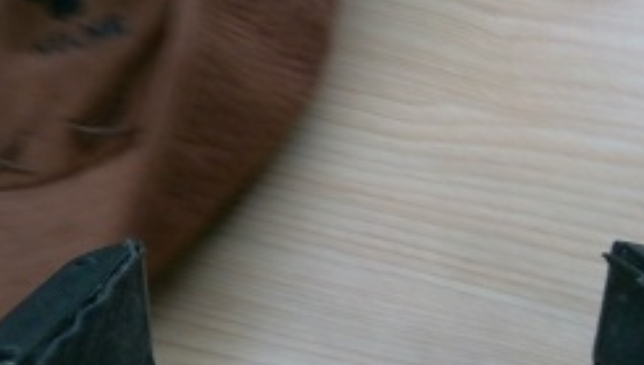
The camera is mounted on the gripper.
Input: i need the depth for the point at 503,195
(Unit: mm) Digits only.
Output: 211
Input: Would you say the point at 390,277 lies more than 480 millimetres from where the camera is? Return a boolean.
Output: False
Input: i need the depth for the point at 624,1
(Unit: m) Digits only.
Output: 0.28
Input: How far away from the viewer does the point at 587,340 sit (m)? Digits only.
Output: 0.18
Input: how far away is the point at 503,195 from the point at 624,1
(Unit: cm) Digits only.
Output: 14
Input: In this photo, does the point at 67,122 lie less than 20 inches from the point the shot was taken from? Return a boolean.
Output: True
